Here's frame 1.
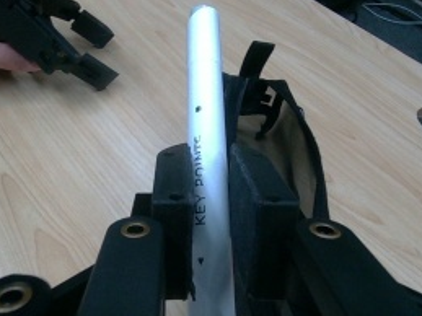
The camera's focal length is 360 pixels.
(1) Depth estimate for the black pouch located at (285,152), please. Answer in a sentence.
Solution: The camera depth at the black pouch located at (285,152) is 306 mm.
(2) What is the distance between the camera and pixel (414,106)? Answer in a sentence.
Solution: The camera depth at pixel (414,106) is 409 mm.
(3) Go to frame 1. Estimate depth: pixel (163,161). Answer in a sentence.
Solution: From where the picture was taken, pixel (163,161) is about 95 mm away.
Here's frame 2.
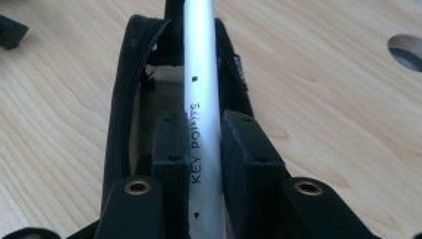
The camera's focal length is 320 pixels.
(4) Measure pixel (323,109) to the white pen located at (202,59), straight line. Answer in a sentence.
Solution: A string stretched from pixel (323,109) to the white pen located at (202,59) would measure 159 mm.
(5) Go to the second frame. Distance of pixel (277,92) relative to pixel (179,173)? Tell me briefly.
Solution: Straight-line distance, pixel (179,173) to pixel (277,92): 197 mm.
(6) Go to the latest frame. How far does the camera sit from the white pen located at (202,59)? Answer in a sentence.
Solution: The white pen located at (202,59) has a depth from the camera of 129 mm.
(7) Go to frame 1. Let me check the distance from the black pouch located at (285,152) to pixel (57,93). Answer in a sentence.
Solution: The real-world distance between the black pouch located at (285,152) and pixel (57,93) is approximately 217 mm.
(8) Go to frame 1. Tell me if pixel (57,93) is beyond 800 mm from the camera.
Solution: no
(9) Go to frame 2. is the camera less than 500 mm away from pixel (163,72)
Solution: yes
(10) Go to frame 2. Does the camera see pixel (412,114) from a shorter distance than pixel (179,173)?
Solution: no
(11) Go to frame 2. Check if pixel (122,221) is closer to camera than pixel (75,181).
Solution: yes
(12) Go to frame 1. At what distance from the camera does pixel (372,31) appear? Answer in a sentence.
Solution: From the lens, pixel (372,31) is about 1809 mm away.
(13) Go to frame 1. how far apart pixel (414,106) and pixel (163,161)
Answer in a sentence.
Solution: The distance from pixel (414,106) to pixel (163,161) is 395 mm.
